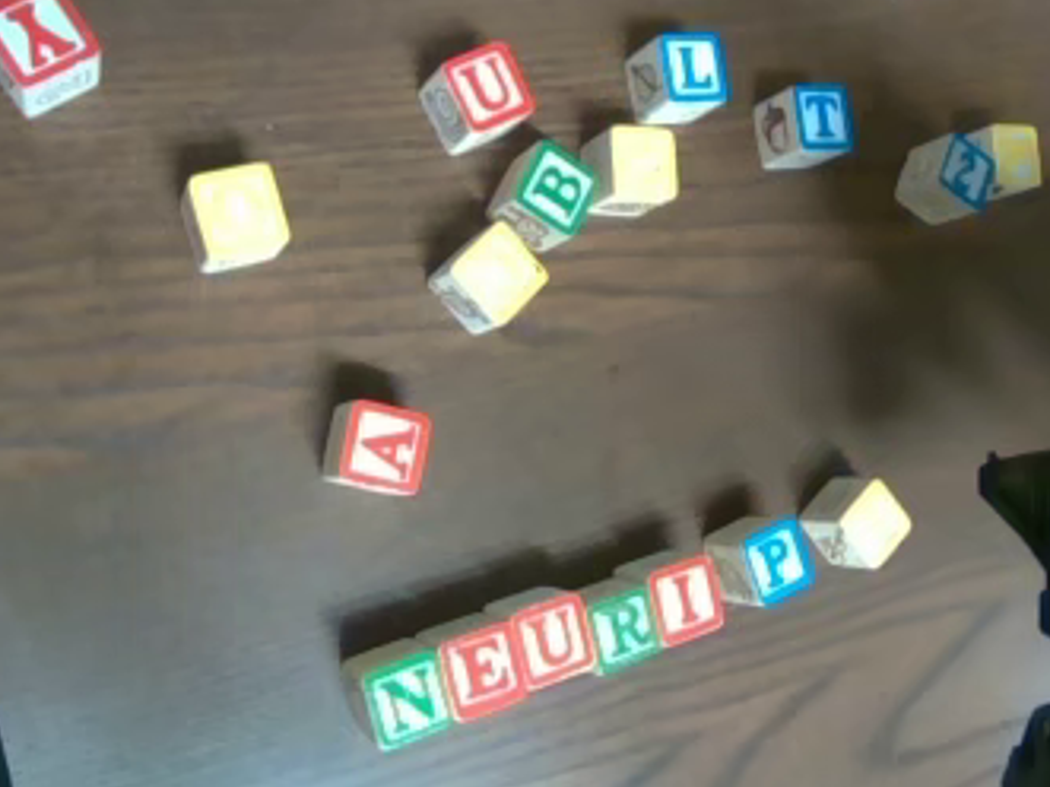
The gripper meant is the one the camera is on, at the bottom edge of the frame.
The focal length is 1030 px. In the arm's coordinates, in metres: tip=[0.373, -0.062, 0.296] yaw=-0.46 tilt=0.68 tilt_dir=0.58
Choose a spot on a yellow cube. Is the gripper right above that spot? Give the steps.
Yellow cube: pixel (233, 214)
Where the gripper would land: (173, 582)
Gap right in the image ~ 0.011 m
Gap up in the image ~ 0.131 m
Image right, in the arm's axes = (cos(yaw), sin(yaw)) = (cos(-0.46), sin(-0.46)) = (0.896, -0.444)
Image up, in the arm's axes = (-sin(yaw), cos(yaw)) = (0.444, 0.896)
Move = gap right * image right + gap up * image up = 0.011 * (0.896, -0.444) + 0.131 * (0.444, 0.896) = (0.068, 0.112) m
Goal = tip + move = (0.373, -0.062) + (0.068, 0.112) = (0.441, 0.050) m
Distance to move = sqrt(0.068**2 + 0.112**2) = 0.131 m
Lined up (within 0.02 m)? 0.131 >= 0.02, so no
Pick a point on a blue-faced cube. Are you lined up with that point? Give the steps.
Blue-faced cube: pixel (677, 80)
Where the gripper would land: (173, 582)
Gap right in the image ~ 0.191 m
Gap up in the image ~ 0.209 m
Image right, in the arm's axes = (cos(yaw), sin(yaw)) = (cos(-0.46), sin(-0.46)) = (0.896, -0.444)
Image up, in the arm's axes = (-sin(yaw), cos(yaw)) = (0.444, 0.896)
Move = gap right * image right + gap up * image up = 0.191 * (0.896, -0.444) + 0.209 * (0.444, 0.896) = (0.264, 0.102) m
Goal = tip + move = (0.373, -0.062) + (0.264, 0.102) = (0.637, 0.040) m
Distance to move = sqrt(0.264**2 + 0.102**2) = 0.283 m
Lined up (within 0.02 m)? 0.283 >= 0.02, so no
